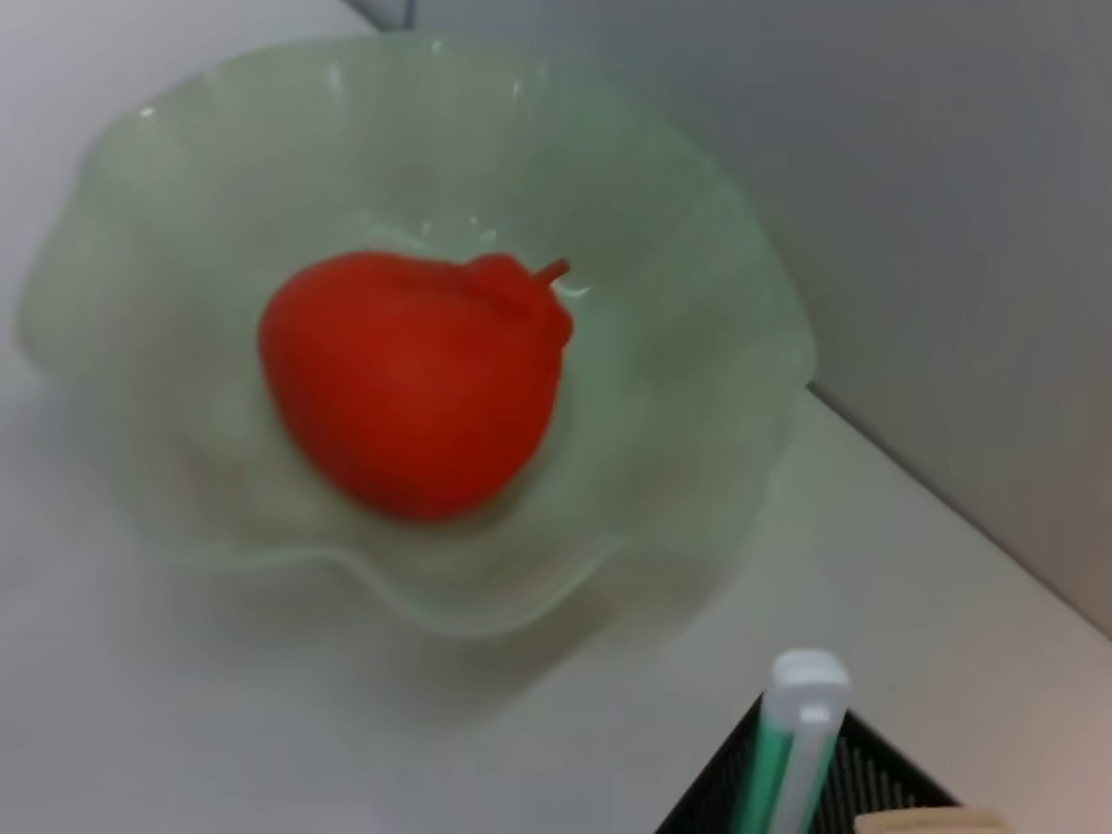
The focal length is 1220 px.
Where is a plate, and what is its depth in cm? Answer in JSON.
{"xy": [738, 268], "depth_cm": 39.3}
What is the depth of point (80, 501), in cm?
34.5
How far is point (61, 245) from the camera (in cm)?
33.6
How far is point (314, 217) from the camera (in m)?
0.414
